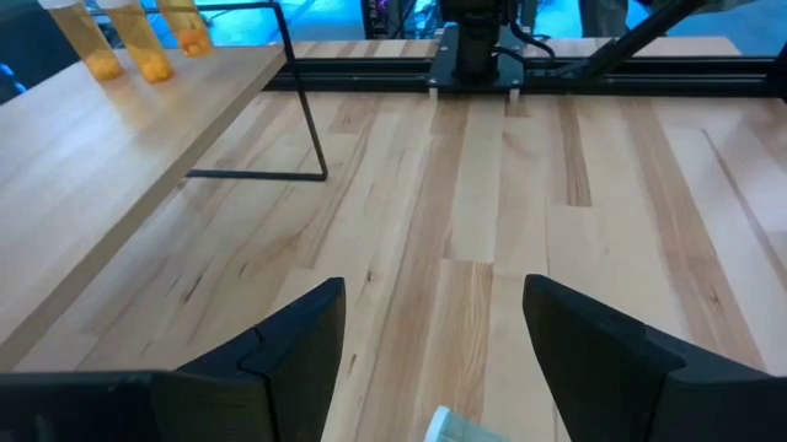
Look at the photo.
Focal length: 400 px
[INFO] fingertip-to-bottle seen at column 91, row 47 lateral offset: left: 25.5 cm
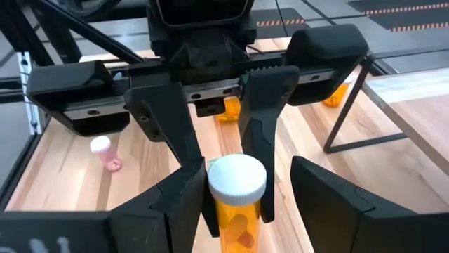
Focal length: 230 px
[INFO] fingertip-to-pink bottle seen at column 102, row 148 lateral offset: left: 19.1 cm
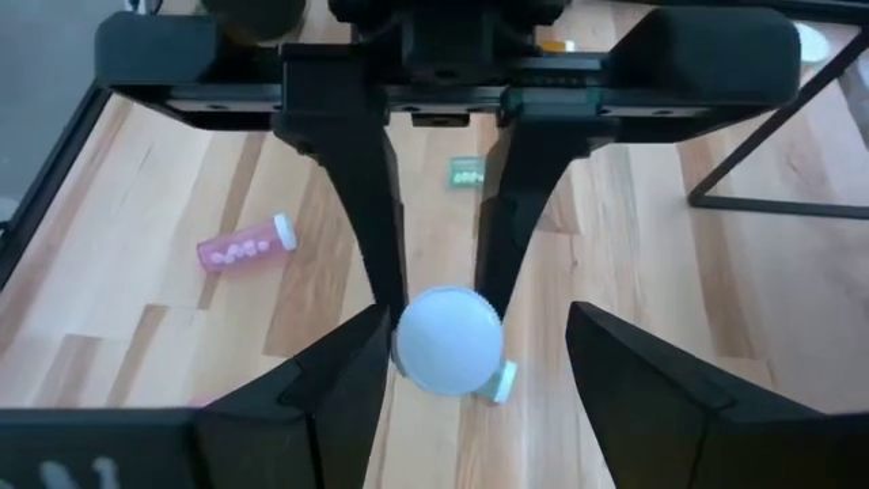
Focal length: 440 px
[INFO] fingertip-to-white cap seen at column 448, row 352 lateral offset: left: 0.9 cm
